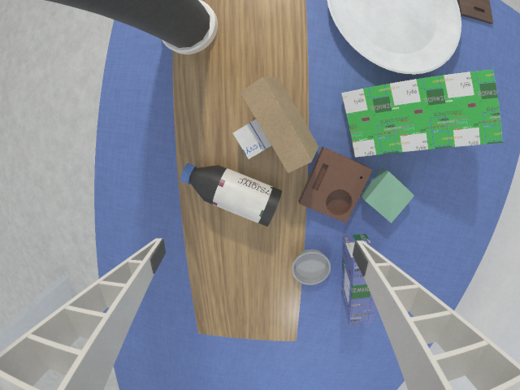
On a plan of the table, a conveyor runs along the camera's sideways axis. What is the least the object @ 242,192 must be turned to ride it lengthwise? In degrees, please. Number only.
21
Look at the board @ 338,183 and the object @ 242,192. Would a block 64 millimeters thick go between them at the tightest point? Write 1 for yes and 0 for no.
0
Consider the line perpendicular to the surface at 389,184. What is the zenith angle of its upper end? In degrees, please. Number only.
0
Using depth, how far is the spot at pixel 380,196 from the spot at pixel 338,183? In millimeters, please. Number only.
68
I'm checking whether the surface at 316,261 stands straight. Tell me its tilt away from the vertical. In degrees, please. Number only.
90
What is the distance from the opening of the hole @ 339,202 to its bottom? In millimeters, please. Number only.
15
